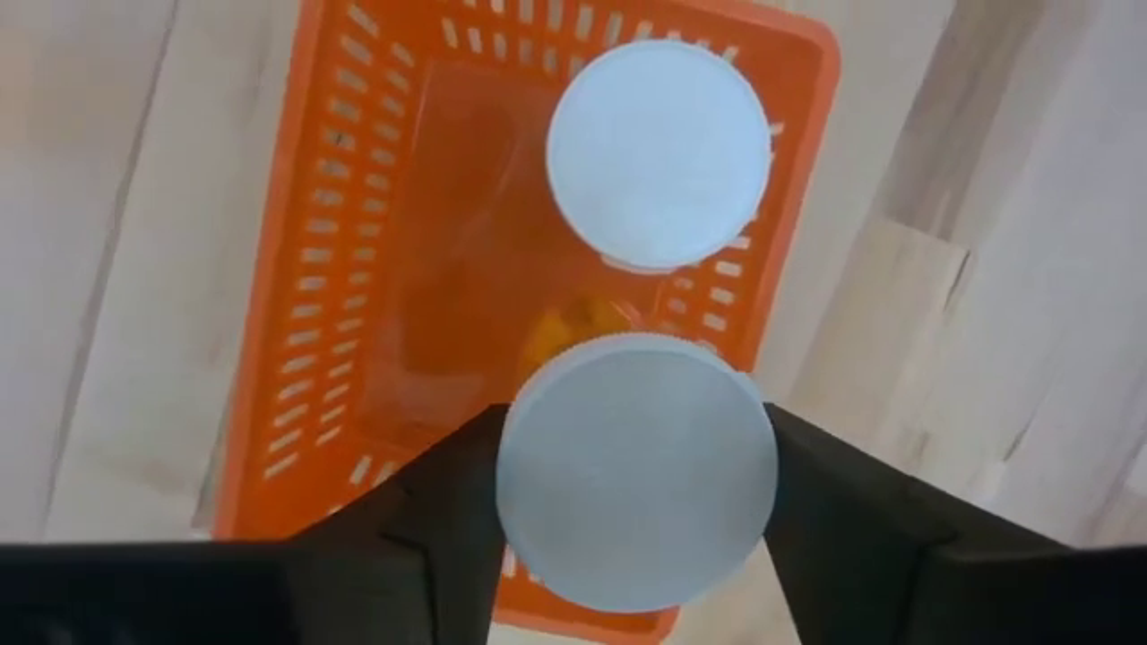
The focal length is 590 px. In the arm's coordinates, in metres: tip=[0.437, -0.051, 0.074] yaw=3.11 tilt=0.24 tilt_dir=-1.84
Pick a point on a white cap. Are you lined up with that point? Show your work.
White cap: pixel (658, 144)
Spot straight below the gripper: (630, 425)
Gap right in the image ≈ 0.006 m
Gap up in the image ≈ 0.053 m
Image right, in the arm's axes = (cos(yaw), sin(yaw)) = (cos(3.11), sin(3.11)) = (-1.000, 0.032)
Image up, in the arm's axes = (-sin(yaw), cos(yaw)) = (-0.032, -1.000)
Move = gap right × image right + gap up × image up = 0.006 × (-1.000, 0.032) + 0.053 × (-0.032, -1.000) = (-0.008, -0.053) m
Target = tip + move = (0.437, -0.051) + (-0.008, -0.053) = (0.429, -0.104) m
Length of the move = √((-0.008)² + (-0.053)²) = 0.054 m
Lined up (within 0.02 m)? 0.054 ≥ 0.02, so no
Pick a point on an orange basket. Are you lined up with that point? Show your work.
Orange basket: pixel (423, 257)
Spot straight below the gripper: (630, 425)
Gap right in the image ≈ -0.053 m
Gap up in the image ≈ 0.030 m
Image right, in the arm's axes = (cos(yaw), sin(yaw)) = (cos(3.11), sin(3.11)) = (-1.000, 0.032)
Image up, in the arm's axes = (-sin(yaw), cos(yaw)) = (-0.032, -1.000)
Move = gap right × image right + gap up × image up = -0.053 × (-1.000, 0.032) + 0.030 × (-0.032, -1.000) = (0.052, -0.032) m
Target = tip + move = (0.437, -0.051) + (0.052, -0.032) = (0.489, -0.083) m
Length of the move = √(0.052² + (-0.032)²) = 0.061 m
Lined up (within 0.02 m)? 0.061 ≥ 0.02, so no
